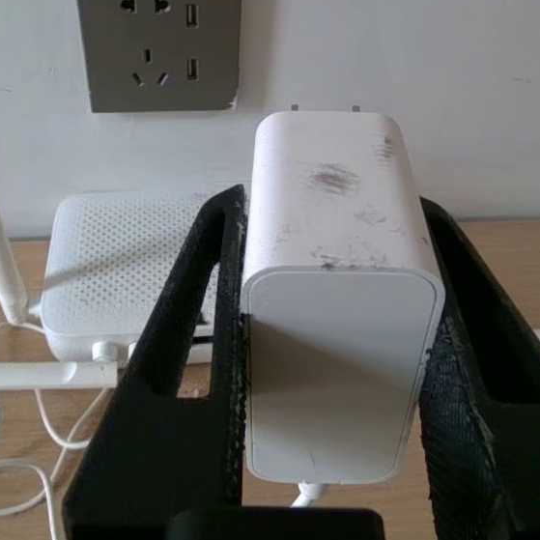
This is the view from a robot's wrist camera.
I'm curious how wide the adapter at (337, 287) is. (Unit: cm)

3.0 cm

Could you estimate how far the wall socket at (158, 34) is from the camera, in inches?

13.2 in

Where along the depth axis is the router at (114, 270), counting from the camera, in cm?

36.4 cm

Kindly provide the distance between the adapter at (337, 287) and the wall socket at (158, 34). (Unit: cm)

27.9 cm

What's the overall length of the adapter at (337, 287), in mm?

73 mm

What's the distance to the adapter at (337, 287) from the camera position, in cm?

9.2 cm

